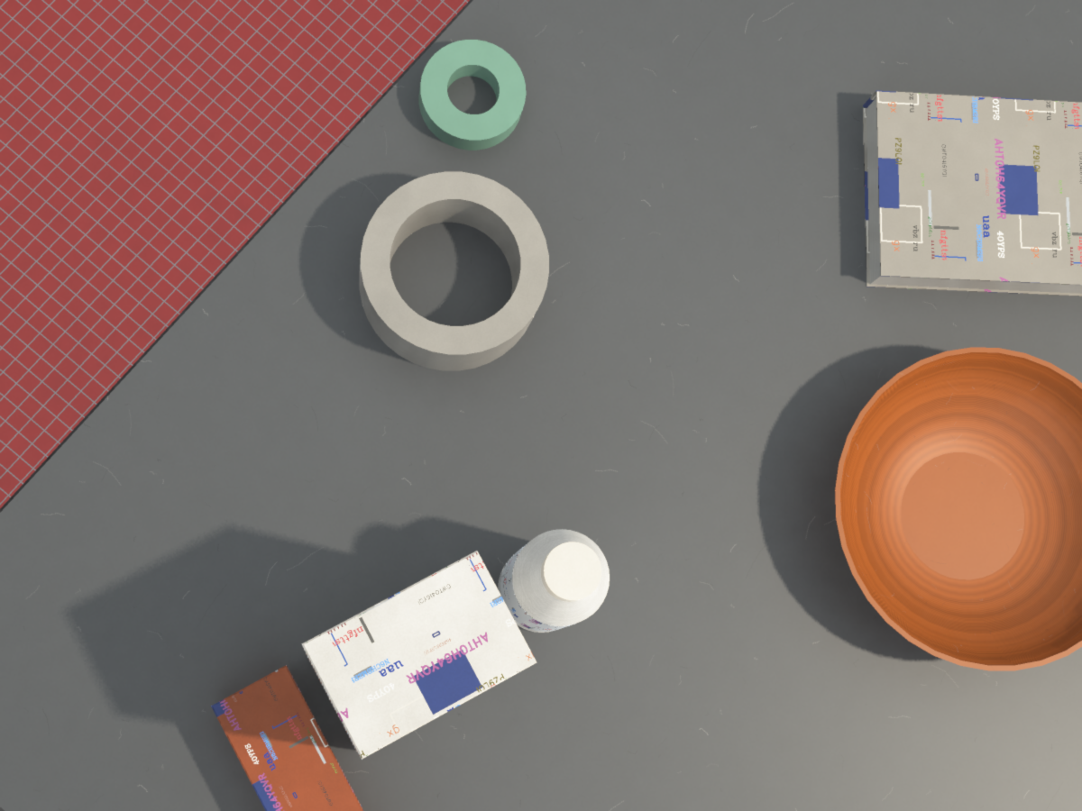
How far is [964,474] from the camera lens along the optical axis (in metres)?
1.04

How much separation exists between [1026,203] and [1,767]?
0.69 m

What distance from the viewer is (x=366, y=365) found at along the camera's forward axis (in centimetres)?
100.8

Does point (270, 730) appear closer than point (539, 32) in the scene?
Yes

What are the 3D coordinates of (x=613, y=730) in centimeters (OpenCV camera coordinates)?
(4.2, 19.0, 98.9)

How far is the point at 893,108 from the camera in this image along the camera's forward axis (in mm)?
1049

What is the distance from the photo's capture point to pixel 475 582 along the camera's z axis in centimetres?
82.3

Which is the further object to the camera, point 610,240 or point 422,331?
point 610,240

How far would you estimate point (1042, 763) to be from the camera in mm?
1016

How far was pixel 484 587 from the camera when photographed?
823 mm

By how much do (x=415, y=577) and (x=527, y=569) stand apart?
116 mm

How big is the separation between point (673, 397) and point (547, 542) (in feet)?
0.56

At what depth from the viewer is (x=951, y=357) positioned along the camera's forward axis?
1.00 m

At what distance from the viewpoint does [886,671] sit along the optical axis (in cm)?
101.5

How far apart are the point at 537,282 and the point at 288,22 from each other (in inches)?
42.11

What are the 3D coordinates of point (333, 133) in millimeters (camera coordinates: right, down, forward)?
(-237, -310, 1925)

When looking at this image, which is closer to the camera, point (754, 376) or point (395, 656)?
point (395, 656)
